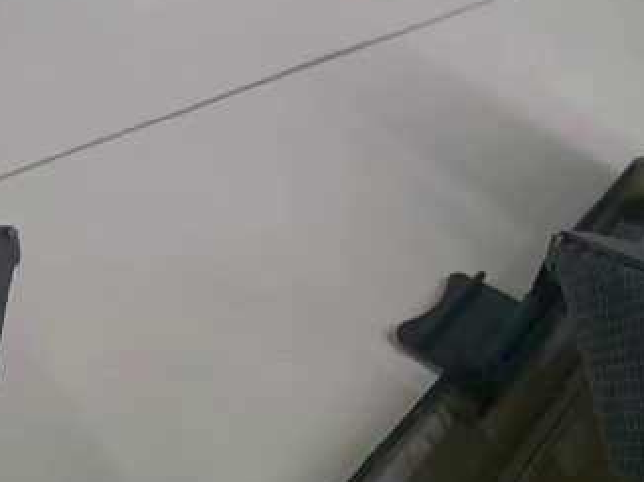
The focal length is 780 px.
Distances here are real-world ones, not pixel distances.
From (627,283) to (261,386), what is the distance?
0.102m

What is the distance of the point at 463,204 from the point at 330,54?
0.091 meters

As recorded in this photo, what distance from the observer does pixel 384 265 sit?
21.4 centimetres

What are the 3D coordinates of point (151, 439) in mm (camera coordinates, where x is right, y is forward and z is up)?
(-36, 164, -42)

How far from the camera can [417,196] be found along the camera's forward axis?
9.33 inches

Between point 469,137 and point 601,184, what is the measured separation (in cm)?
4.3

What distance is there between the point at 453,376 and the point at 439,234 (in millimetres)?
51

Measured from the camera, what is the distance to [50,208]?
0.212 m

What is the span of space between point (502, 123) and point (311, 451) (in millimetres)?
151

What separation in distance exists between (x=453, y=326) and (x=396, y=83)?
11.3cm

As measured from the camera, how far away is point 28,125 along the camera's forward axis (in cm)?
23.8

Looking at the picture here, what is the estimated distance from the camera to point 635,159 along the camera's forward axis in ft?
0.901

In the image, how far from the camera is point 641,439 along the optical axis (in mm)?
89

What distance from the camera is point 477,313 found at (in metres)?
0.208

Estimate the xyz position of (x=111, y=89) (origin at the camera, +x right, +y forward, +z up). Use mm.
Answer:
(-72, 259, 52)

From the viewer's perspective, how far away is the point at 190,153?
9.36 inches

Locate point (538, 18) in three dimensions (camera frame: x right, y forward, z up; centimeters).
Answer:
(9.3, 34.8, 9.7)

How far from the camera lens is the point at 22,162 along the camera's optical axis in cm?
22.5
